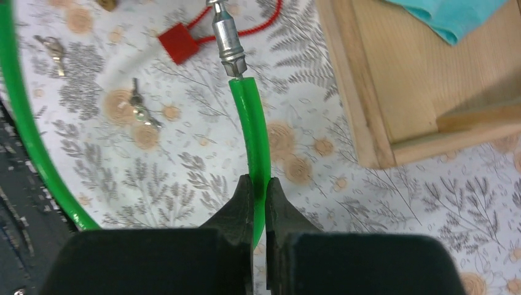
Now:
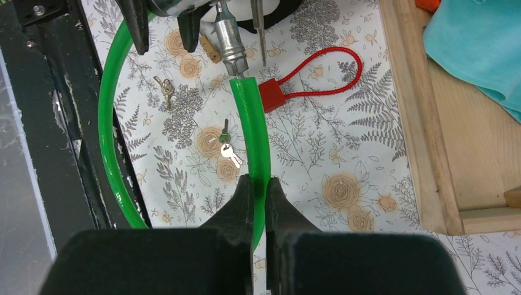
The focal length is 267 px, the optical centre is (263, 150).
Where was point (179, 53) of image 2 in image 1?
[61, 3]
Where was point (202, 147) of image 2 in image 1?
[112, 114]
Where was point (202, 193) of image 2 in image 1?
[121, 166]
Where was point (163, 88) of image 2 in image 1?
[49, 49]
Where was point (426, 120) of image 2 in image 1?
[350, 48]
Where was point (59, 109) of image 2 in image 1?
out of view
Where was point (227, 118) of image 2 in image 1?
[135, 76]
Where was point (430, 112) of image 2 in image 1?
[353, 38]
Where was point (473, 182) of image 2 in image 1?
[406, 112]
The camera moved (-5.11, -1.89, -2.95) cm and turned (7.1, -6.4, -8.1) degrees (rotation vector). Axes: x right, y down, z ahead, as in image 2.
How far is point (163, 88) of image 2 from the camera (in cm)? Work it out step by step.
Same point in image 1: (49, 49)
Lens distortion: small
With the camera's turn undone = (49, 49) rotated by (-7.1, 6.4, 8.1) degrees = (113, 68)
Disparity in x = 113 - 163 = -50 px
Pixels from centre = 113 - 263 = -150 px
Depth = (focal length * move right - pixels from centre * move ahead) / disparity = (267 * (-5.11) - (-150) * (-2.95)) / (-50) = (-1364.37 - 442.5) / (-50) = -1806.87 / (-50) = 36.1 cm
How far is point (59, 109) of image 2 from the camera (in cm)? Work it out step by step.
Same point in image 1: out of view, so can't triangulate
Depth ~ 35.8 cm
